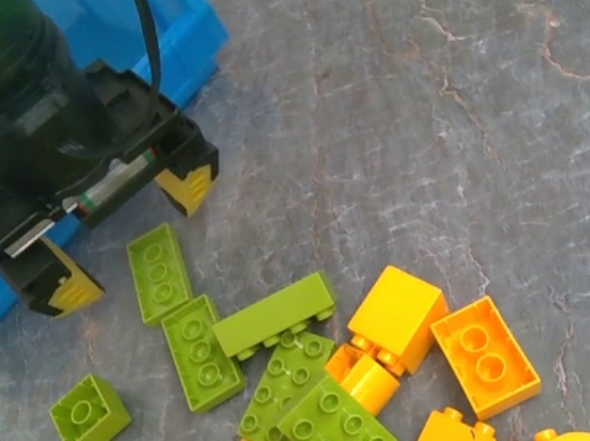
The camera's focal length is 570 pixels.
After swapping the positions of the orange block at (x=493, y=368) and the green brick at (x=211, y=376) in an editor, which side of the orange block at (x=493, y=368) is the green brick at (x=211, y=376) on, right or left? Return JSON. -> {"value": "right"}
Which side of the green brick at (x=211, y=376) is the orange block at (x=493, y=368) not on, left or right? Return JSON. -> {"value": "left"}
